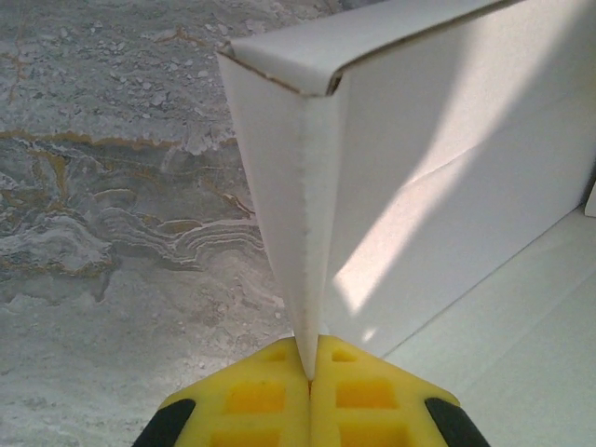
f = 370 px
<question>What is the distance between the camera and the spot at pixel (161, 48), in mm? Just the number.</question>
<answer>159</answer>
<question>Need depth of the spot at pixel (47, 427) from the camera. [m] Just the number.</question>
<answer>0.137</answer>
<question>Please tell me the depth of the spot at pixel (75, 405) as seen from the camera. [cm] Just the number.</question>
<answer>14.0</answer>
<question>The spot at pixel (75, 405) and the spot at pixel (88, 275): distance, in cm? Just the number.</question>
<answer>5.0</answer>
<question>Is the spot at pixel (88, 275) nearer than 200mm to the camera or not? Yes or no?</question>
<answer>Yes.</answer>
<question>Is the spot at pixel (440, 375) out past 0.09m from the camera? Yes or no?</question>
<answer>Yes.</answer>
